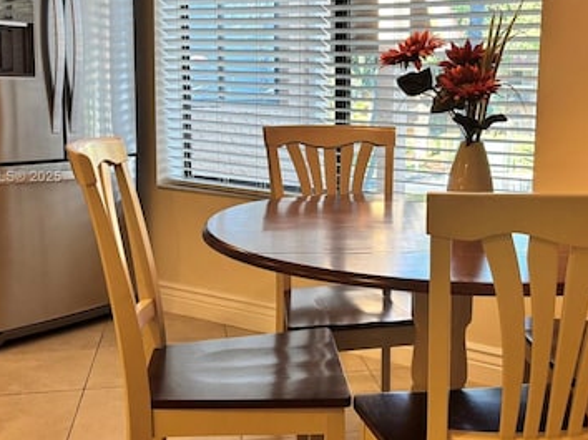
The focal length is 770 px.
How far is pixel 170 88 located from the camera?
11.9 ft

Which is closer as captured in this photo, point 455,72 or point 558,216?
point 558,216

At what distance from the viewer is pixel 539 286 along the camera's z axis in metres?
1.10

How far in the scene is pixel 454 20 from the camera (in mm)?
2758

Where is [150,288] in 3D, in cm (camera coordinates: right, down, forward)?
(-33, 16, 189)

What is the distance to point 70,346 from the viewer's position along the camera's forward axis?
10.9ft

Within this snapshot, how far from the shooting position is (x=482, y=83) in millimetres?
1760

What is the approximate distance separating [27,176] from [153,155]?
65 centimetres

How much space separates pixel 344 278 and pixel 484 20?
1619 mm

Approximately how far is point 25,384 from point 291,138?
1.33 meters

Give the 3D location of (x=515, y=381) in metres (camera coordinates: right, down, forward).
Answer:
(0.34, 0.25, 1.16)

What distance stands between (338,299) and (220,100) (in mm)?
1490

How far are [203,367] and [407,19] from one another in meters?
1.69

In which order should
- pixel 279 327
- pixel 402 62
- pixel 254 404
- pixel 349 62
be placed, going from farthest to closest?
pixel 349 62, pixel 279 327, pixel 402 62, pixel 254 404

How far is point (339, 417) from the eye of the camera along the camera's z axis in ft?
5.21

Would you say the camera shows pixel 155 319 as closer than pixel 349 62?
Yes

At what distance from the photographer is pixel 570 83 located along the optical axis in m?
2.50

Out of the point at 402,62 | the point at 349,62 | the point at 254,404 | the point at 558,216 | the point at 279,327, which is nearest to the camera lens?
the point at 558,216

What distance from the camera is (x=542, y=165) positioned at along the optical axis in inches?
102

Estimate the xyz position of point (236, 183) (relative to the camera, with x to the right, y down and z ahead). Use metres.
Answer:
(-0.25, -0.16, 3.49)

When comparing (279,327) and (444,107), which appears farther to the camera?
(279,327)

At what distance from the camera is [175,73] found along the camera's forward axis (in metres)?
3.60

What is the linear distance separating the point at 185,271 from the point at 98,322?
0.43 m
